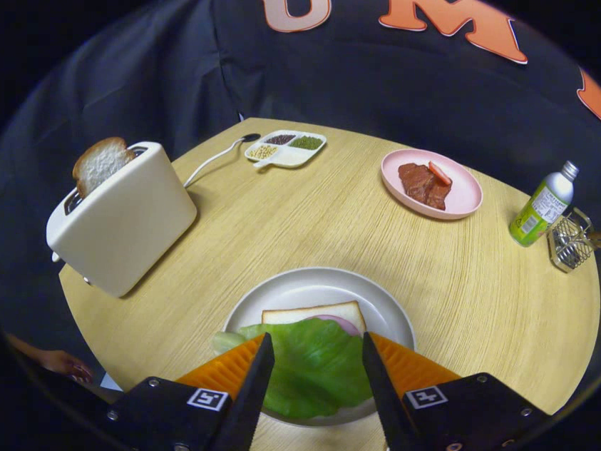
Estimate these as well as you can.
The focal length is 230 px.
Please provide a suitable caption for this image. A robotic gripper hovers over a sandwich in preparation on a wooden table.
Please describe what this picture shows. A gripper with two black and orange fingers is positioned over a plate holding bread and a green lettuce leaf on a wooden table, with a white toaster, a divided dish, a pink plate of food, a green and silver bottle and a small wire basket around it.
Tell me whether the point at (212, 218) is closer to the camera than the bread at (316, 312). True or false? False
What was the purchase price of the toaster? The photo cannot show that.
